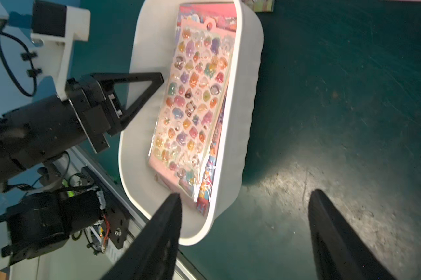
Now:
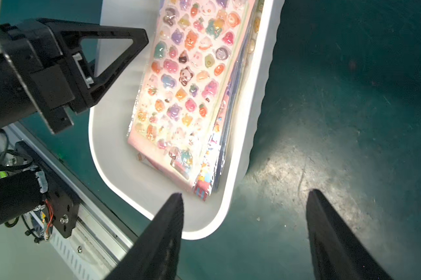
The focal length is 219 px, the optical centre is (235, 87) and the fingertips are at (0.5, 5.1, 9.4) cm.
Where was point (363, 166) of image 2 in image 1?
[352, 177]
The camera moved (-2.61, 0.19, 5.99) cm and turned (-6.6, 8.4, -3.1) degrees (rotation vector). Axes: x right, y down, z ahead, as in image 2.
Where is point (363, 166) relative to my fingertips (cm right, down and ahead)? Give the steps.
Match in image 1: (352, 177)
Lens distortion: small
Without the rotation = (352, 177) rotated by (6.6, -8.4, 3.1) degrees = (306, 149)
Parallax in x = 306 - 363 = -57 px
Pixels from centre = 306 - 235 = 71 px
Depth = (focal length * move right - pixels from centre * move ahead) / parallax = (219 * (-2.61) - 71 * 5.99) / (-57) = (-571.59 - 425.29) / (-57) = -996.88 / (-57) = 17.5 cm
Right of the camera ≈ 10.2 cm
Down from the camera ≈ 5.9 cm
Offset = (right, down, depth) - fingertips = (10.2, 5.9, 17.5) - (0.5, 5.1, 9.4) = (9.7, 0.8, 8.1) cm
If I closed now, would that point be between the fingertips? no
